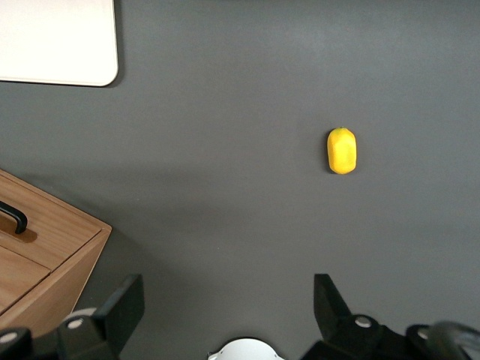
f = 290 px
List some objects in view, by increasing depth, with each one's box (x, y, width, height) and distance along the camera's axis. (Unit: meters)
wooden drawer box: [0, 170, 111, 166], 0.414 m
yellow block: [327, 128, 30, 47], 0.477 m
white rectangular board: [0, 0, 118, 86], 0.483 m

